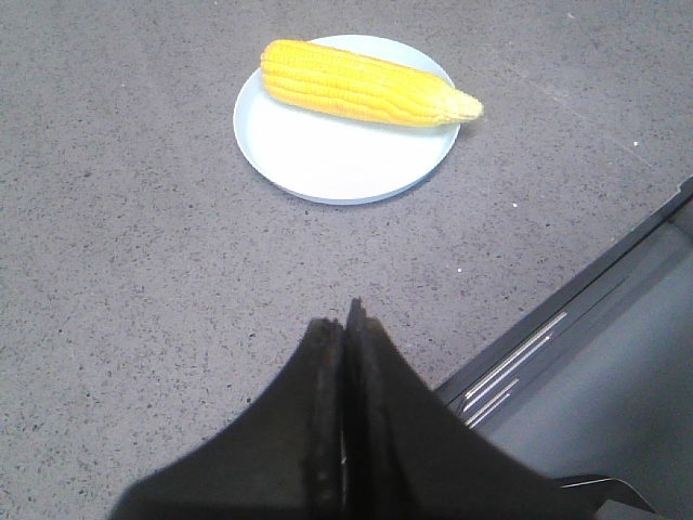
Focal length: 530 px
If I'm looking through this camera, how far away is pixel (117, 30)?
52.5 cm.
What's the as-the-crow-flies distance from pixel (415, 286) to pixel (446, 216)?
6.4 cm.
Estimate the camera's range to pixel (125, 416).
31.9 cm.
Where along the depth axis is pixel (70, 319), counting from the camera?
35.6 cm.
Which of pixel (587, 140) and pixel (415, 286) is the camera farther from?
Pixel (587, 140).
